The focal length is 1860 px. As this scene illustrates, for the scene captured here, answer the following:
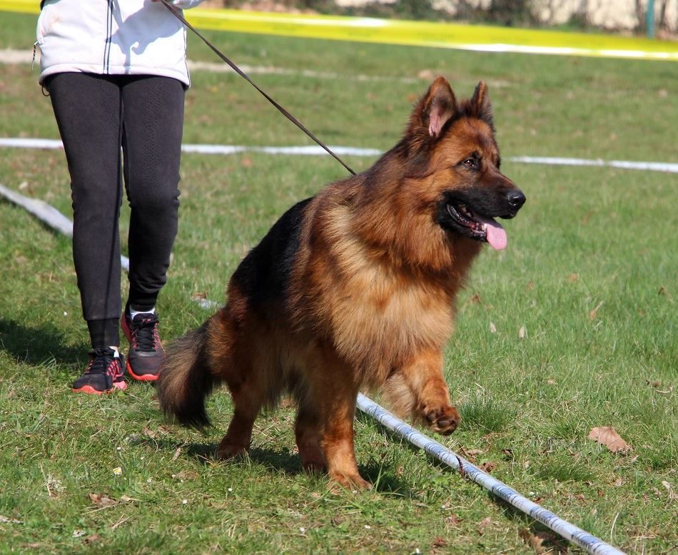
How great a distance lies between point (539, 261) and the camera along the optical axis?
1652 cm

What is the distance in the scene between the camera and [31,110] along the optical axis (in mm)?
30703

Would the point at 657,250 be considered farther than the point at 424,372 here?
Yes

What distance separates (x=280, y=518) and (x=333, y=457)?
757mm

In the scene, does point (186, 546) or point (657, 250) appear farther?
point (657, 250)

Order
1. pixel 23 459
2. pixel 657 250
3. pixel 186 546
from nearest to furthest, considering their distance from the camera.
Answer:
pixel 186 546, pixel 23 459, pixel 657 250

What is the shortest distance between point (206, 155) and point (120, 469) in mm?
17023

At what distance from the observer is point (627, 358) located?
1202cm

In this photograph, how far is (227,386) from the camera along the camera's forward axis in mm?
9570

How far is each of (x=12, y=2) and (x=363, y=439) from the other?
63.6 feet

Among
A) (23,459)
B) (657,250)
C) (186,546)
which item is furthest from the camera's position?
(657,250)

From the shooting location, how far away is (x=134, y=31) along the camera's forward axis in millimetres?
10289

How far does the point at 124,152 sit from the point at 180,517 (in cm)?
339

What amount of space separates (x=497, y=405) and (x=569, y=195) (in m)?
12.2

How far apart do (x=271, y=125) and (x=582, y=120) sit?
6423 mm

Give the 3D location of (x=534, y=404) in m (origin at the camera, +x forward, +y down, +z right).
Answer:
(10.64, 0.72, 1.12)

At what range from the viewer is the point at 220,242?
56.4 ft

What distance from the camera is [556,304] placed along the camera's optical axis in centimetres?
1407

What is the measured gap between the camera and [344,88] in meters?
37.3

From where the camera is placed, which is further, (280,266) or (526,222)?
(526,222)

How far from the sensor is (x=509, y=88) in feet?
127

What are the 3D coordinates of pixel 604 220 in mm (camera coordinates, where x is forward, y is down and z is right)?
(19953, -616, 2841)

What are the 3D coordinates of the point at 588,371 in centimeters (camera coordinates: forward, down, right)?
(1141, 57, 153)
